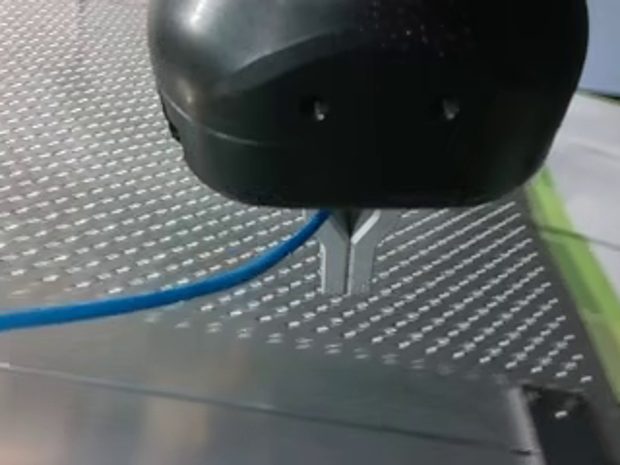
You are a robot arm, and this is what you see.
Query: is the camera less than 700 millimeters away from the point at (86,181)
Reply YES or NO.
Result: YES
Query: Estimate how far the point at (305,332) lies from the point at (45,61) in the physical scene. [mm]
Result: 404 millimeters
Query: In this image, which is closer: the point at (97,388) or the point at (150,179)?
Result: Looks like the point at (97,388).
